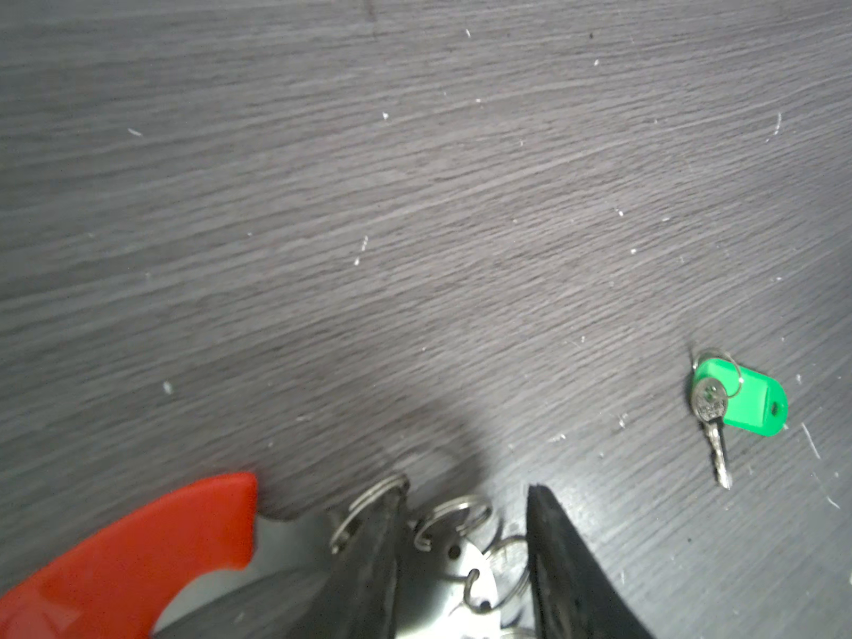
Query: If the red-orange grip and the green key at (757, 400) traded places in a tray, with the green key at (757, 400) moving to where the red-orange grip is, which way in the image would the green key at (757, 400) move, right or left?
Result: left
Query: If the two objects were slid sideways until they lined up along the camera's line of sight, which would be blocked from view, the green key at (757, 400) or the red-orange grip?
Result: the green key
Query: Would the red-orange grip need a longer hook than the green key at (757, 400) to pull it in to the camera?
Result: no
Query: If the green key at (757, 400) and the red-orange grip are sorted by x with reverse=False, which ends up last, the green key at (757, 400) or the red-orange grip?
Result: the green key
